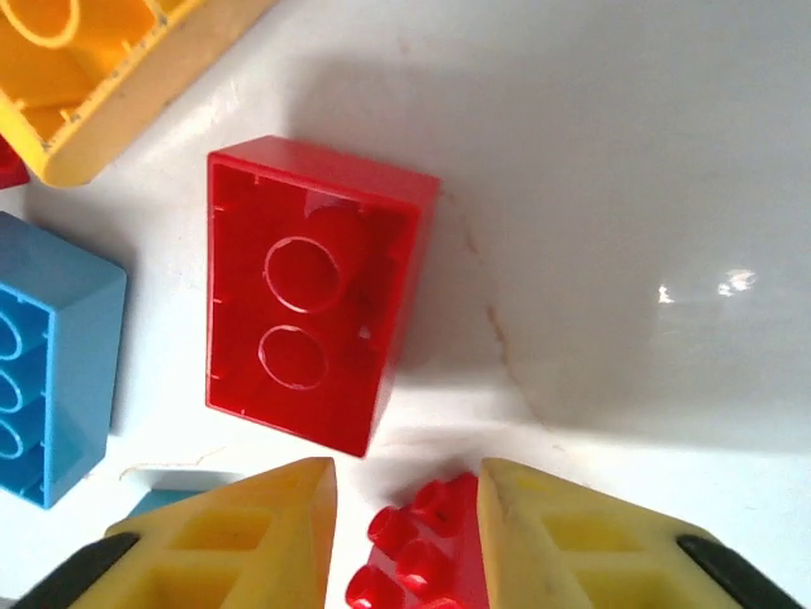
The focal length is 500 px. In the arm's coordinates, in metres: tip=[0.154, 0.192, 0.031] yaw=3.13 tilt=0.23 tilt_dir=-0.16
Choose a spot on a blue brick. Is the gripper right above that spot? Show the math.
Blue brick: at (60, 291)
Spot straight below the gripper: (429, 420)
Error right in the picture ≈ -0.068 m
Error up in the picture ≈ 0.032 m
Picture right, in the arm's axes = (cos(yaw), sin(yaw)) = (cos(3.13), sin(3.13)) = (-1.000, 0.012)
Picture up, in the arm's axes = (-sin(yaw), cos(yaw)) = (-0.012, -1.000)
Move = error right · picture right + error up · picture up = -0.068 · (-1.000, 0.012) + 0.032 · (-0.012, -1.000) = (0.068, -0.033) m
Goal = tip + move = (0.154, 0.192) + (0.068, -0.033) = (0.222, 0.159) m
Distance to move = √(0.068² + (-0.033)²) = 0.076 m
Lined up (within 0.02 m)? 0.076 ≥ 0.02, so no
